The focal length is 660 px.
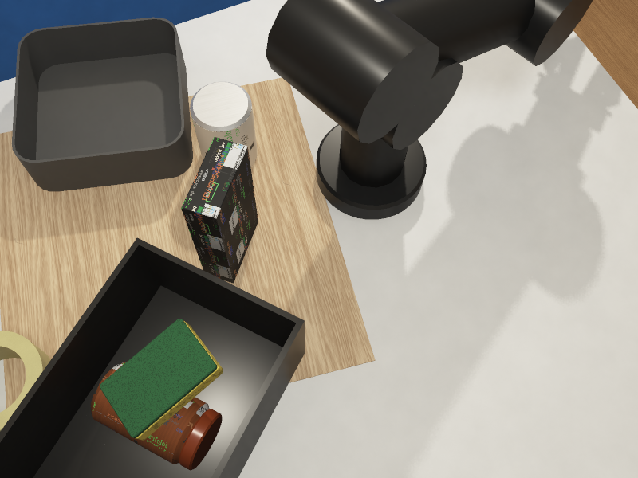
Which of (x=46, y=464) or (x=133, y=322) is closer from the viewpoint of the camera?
(x=46, y=464)

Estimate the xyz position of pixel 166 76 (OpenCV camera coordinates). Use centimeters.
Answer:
(-21.7, -23.2, 93.3)

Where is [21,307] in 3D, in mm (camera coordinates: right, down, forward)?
(-355, 82, 783)

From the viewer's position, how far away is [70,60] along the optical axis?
0.94m

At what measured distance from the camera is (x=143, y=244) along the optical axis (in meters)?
0.69

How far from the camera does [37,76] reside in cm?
91.8

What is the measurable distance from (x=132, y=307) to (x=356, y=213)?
0.29 meters

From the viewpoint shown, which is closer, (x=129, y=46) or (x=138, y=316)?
(x=138, y=316)

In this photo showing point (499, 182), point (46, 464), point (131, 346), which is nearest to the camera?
point (46, 464)

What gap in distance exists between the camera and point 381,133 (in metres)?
0.62

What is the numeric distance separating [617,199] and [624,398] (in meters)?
0.27

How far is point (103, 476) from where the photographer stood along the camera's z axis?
2.297 feet

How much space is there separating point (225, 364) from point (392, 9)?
1.397 ft

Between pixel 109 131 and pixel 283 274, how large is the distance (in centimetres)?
31.8

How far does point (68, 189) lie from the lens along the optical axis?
85.0 centimetres

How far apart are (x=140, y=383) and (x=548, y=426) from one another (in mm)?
448

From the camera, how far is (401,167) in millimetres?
816

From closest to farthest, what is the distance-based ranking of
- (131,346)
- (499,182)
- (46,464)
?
(46,464) < (131,346) < (499,182)

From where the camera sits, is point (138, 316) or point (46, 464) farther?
point (138, 316)

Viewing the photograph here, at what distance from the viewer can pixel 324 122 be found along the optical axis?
91.0cm

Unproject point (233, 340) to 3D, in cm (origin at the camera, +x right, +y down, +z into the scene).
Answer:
(-10.0, 11.9, 76.8)

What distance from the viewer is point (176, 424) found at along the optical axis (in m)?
0.66

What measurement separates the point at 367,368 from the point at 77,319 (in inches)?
13.68
